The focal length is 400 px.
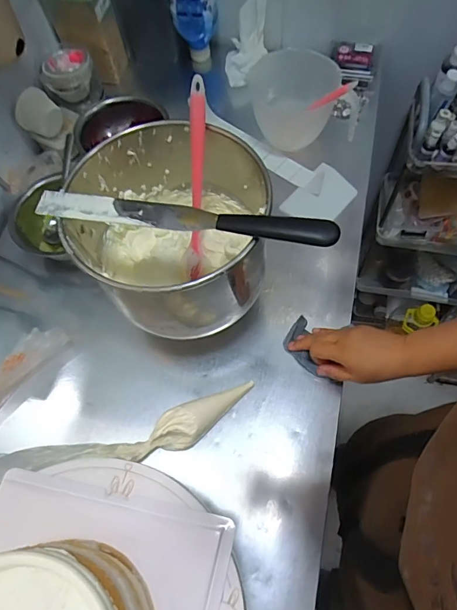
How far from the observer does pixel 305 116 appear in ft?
2.282

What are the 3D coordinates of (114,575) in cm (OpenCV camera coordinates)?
(-8.4, 20.5, 28.5)

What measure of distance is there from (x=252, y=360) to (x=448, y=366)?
25.9 centimetres

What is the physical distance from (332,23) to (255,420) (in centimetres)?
87.2

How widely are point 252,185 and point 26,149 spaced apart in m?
0.480

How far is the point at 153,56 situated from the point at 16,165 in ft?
1.295

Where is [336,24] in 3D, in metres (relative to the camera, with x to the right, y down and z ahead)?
(0.239, -0.586, 0.922)

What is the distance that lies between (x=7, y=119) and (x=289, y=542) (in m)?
0.803

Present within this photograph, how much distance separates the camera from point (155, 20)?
887mm

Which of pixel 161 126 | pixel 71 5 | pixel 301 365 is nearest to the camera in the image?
pixel 161 126

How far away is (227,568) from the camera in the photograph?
33.9 centimetres

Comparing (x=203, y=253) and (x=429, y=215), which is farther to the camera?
(x=429, y=215)

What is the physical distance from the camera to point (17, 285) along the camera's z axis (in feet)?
2.505

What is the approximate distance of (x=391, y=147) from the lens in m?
1.204

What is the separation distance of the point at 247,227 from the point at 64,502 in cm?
32.1

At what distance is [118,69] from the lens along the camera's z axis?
0.918 metres

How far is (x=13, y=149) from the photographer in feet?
2.514

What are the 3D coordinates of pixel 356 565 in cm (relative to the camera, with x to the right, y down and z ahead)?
(13.7, 27.6, 38.5)

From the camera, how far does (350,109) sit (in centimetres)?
79.0

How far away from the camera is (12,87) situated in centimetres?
75.0

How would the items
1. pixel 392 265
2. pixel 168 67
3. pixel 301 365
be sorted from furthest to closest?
pixel 392 265
pixel 168 67
pixel 301 365

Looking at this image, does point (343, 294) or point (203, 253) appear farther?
point (343, 294)

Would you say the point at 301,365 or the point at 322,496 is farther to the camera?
the point at 301,365
